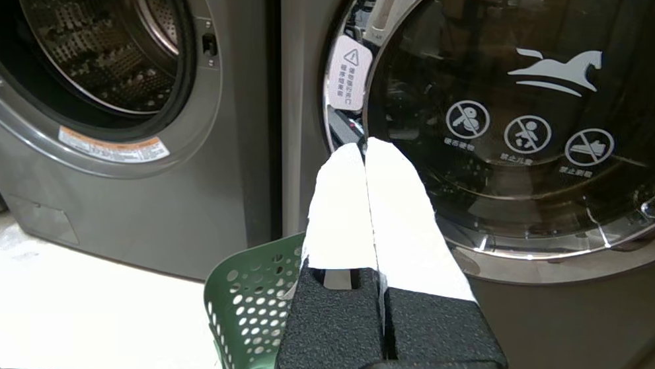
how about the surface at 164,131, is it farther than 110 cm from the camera no
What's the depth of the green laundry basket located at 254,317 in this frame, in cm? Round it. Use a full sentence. From the lens, the green laundry basket located at 254,317 is about 78 cm away.
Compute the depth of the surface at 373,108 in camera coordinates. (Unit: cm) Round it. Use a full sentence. The z-distance from the camera to the surface at 373,108 is 58 cm.
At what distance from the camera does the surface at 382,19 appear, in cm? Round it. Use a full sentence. Looking through the camera, the surface at 382,19 is about 50 cm away.
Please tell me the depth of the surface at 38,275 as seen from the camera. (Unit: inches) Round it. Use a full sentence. Measured from the camera, the surface at 38,275 is 40 in away.
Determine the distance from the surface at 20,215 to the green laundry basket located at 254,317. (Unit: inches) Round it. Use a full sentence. A string stretched from the surface at 20,215 to the green laundry basket located at 254,317 would measure 27 in.
